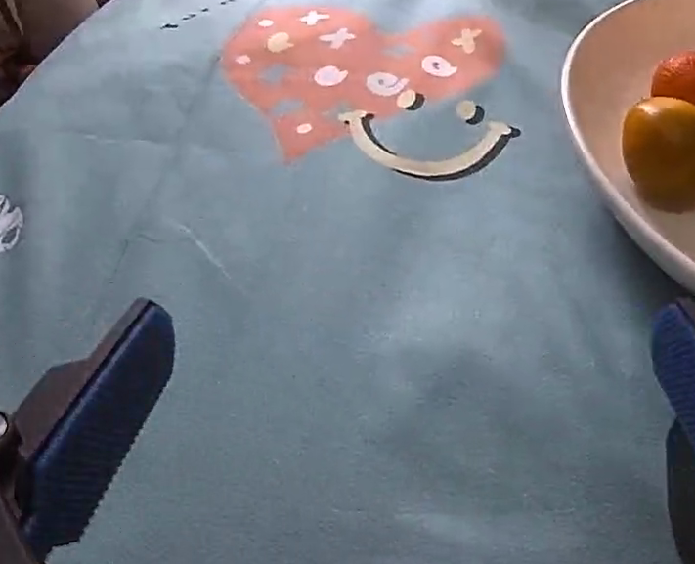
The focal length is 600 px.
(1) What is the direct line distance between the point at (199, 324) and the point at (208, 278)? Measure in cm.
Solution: 2.1 cm
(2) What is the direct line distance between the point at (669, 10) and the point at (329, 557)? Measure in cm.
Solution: 30.2 cm
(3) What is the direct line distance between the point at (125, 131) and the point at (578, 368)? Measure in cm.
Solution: 23.5 cm
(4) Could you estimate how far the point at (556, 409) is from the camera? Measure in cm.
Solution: 17.6 cm
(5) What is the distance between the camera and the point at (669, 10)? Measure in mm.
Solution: 264 mm
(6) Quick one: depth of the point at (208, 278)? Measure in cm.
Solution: 22.6 cm
